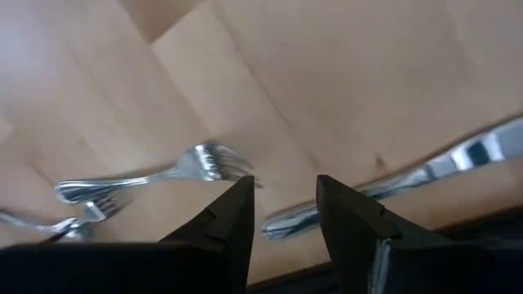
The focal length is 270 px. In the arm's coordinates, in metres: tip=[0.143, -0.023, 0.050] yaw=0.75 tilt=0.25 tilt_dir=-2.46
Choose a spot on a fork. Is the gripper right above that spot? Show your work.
Fork: at (209, 162)
Where the gripper would land: (301, 144)
Error right in the picture ~ -0.062 m
Error up in the picture ~ -0.018 m
Picture right, in the arm's axes = (cos(yaw), sin(yaw)) = (cos(0.75), sin(0.75)) = (0.732, 0.682)
Picture up, in the arm's axes = (-sin(yaw), cos(yaw)) = (-0.682, 0.732)
Move = error right * picture right + error up * picture up = -0.062 * (0.732, 0.682) + (-0.018) * (-0.682, 0.732) = (-0.033, -0.055) m
Target = tip + move = (0.143, -0.023) + (-0.033, -0.055) = (0.110, -0.078) m
Length of the move = sqrt((-0.033)**2 + (-0.055)**2) = 0.064 m
Lined up (within 0.02 m)? 0.064 >= 0.02, so no
